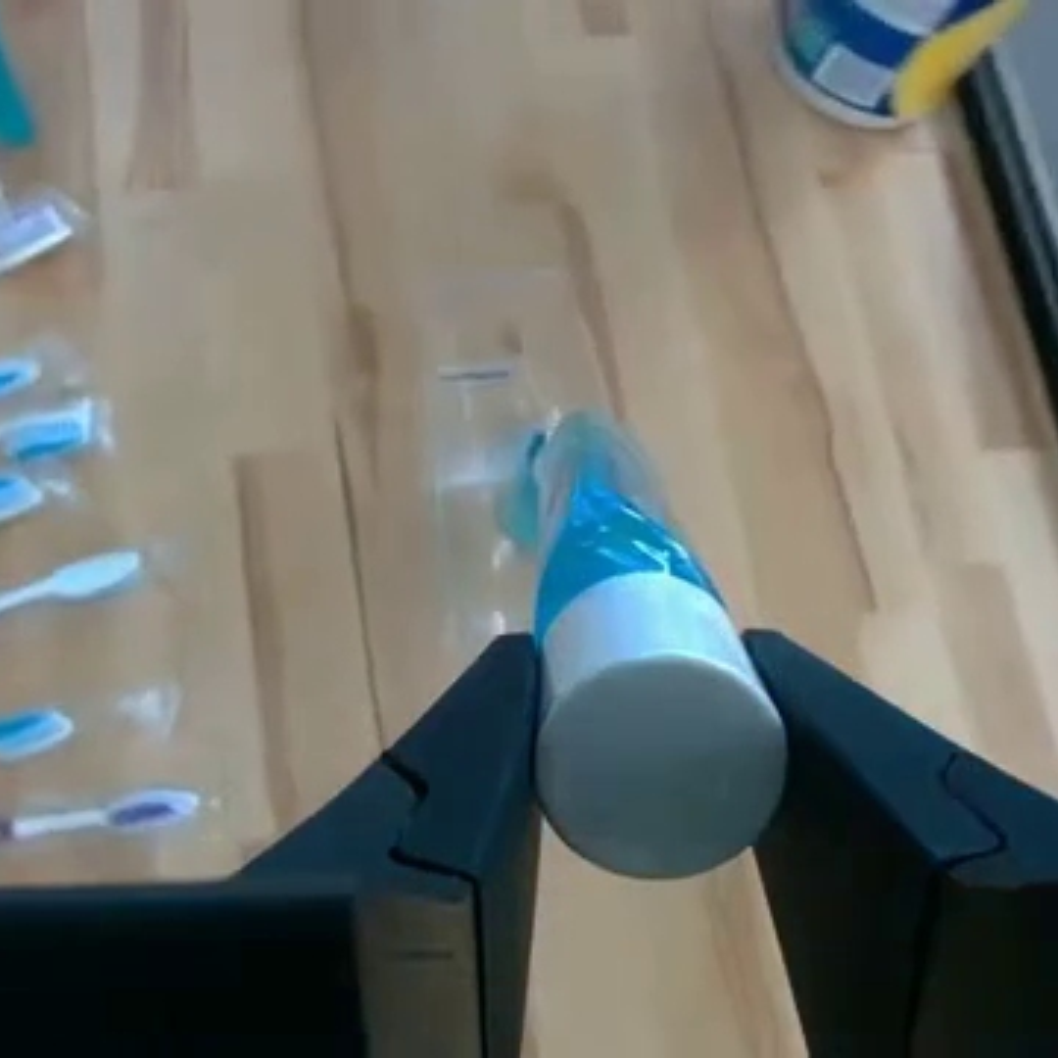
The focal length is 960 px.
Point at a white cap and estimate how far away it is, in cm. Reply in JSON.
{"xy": [665, 733], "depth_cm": 8.3}
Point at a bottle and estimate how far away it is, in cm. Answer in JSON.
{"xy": [874, 57], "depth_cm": 44.8}
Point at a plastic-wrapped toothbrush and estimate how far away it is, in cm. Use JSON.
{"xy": [57, 430], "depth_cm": 38.1}
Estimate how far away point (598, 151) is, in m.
0.47
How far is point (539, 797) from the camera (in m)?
0.08
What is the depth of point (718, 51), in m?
0.49
